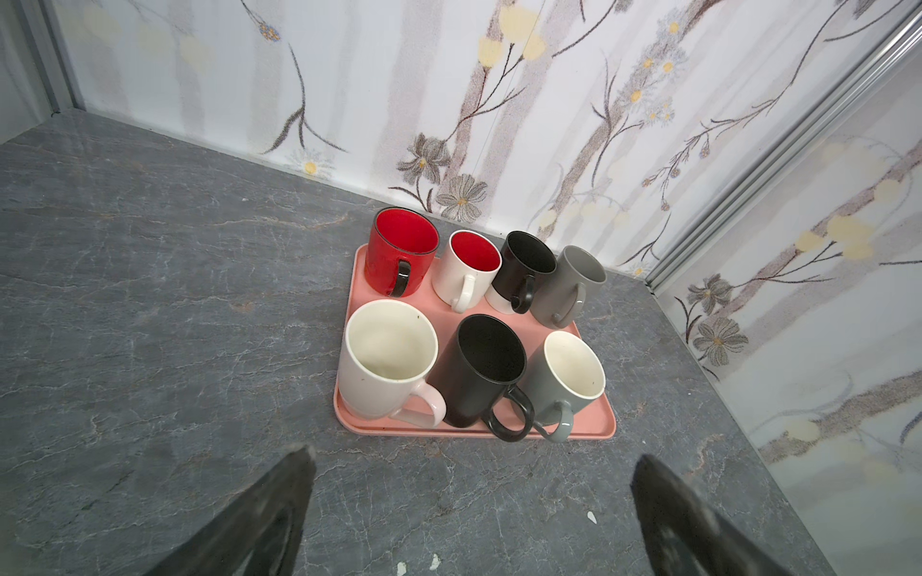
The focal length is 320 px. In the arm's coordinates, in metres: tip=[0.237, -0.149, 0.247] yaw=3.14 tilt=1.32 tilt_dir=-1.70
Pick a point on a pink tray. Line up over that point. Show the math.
Pink tray: pixel (593, 423)
Going straight down, the gripper lands: below the picture
Gap right in the picture ~ 0.306 m
Gap up in the picture ~ 0.172 m
Picture right, in the arm's axes = (cos(yaw), sin(yaw)) = (cos(3.14), sin(3.14)) = (-1.000, 0.002)
Picture up, in the arm's axes = (-sin(yaw), cos(yaw)) = (-0.002, -1.000)
Move = gap right * picture right + gap up * picture up = 0.306 * (-1.000, 0.002) + 0.172 * (-0.002, -1.000) = (-0.306, -0.171) m
Goal = tip + move = (0.237, -0.149) + (-0.306, -0.171) = (-0.069, -0.320) m
Length of the move = sqrt((-0.306)**2 + (-0.171)**2) = 0.351 m
Lined up to begin with (within 0.02 m)? 0.351 >= 0.02, so no
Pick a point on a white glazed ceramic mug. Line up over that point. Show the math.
White glazed ceramic mug: pixel (389, 353)
Going straight down, the gripper lands: below the picture
Gap right in the picture ~ 0.002 m
Gap up in the picture ~ 0.171 m
Picture right, in the arm's axes = (cos(yaw), sin(yaw)) = (cos(3.14), sin(3.14)) = (-1.000, 0.002)
Picture up, in the arm's axes = (-sin(yaw), cos(yaw)) = (-0.002, -1.000)
Move = gap right * picture right + gap up * picture up = 0.002 * (-1.000, 0.002) + 0.171 * (-0.002, -1.000) = (-0.002, -0.171) m
Goal = tip + move = (0.237, -0.149) + (-0.002, -0.171) = (0.235, -0.320) m
Length of the move = sqrt((-0.002)**2 + (-0.171)**2) = 0.171 m
Lined up to begin with (within 0.02 m)? 0.171 >= 0.02, so no
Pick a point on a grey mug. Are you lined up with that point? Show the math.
Grey mug: pixel (574, 282)
Going straight down, the gripper lands: below the picture
Gap right in the picture ~ 0.243 m
Gap up in the picture ~ 0.321 m
Picture right, in the arm's axes = (cos(yaw), sin(yaw)) = (cos(3.14), sin(3.14)) = (-1.000, 0.002)
Picture up, in the arm's axes = (-sin(yaw), cos(yaw)) = (-0.002, -1.000)
Move = gap right * picture right + gap up * picture up = 0.243 * (-1.000, 0.002) + 0.321 * (-0.002, -1.000) = (-0.244, -0.321) m
Goal = tip + move = (0.237, -0.149) + (-0.244, -0.321) = (-0.007, -0.470) m
Length of the move = sqrt((-0.244)**2 + (-0.321)**2) = 0.403 m
Lined up (within 0.02 m)? 0.403 >= 0.02, so no
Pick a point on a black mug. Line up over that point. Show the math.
Black mug: pixel (491, 342)
Going straight down, the gripper lands: below the picture
Gap right in the picture ~ 0.111 m
Gap up in the picture ~ 0.197 m
Picture right, in the arm's axes = (cos(yaw), sin(yaw)) = (cos(3.14), sin(3.14)) = (-1.000, 0.002)
Picture up, in the arm's axes = (-sin(yaw), cos(yaw)) = (-0.002, -1.000)
Move = gap right * picture right + gap up * picture up = 0.111 * (-1.000, 0.002) + 0.197 * (-0.002, -1.000) = (-0.111, -0.197) m
Goal = tip + move = (0.237, -0.149) + (-0.111, -0.197) = (0.126, -0.346) m
Length of the move = sqrt((-0.111)**2 + (-0.197)**2) = 0.226 m
Lined up to begin with (within 0.02 m)? 0.226 >= 0.02, so no
